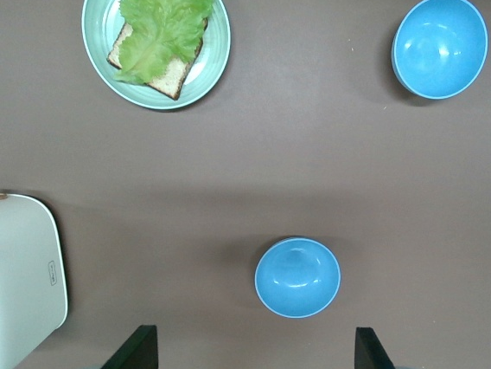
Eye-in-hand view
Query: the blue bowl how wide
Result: Approx. 13.4 centimeters.
